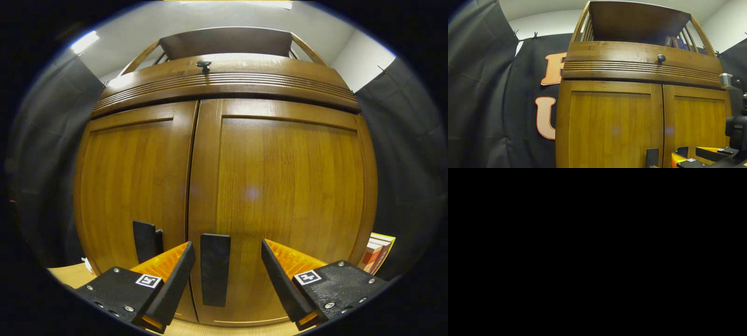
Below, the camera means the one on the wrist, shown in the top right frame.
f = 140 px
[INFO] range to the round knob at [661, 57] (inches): 12.7
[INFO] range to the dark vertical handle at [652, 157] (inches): 9.1
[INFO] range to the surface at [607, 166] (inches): 9.7
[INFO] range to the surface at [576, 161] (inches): 10.1
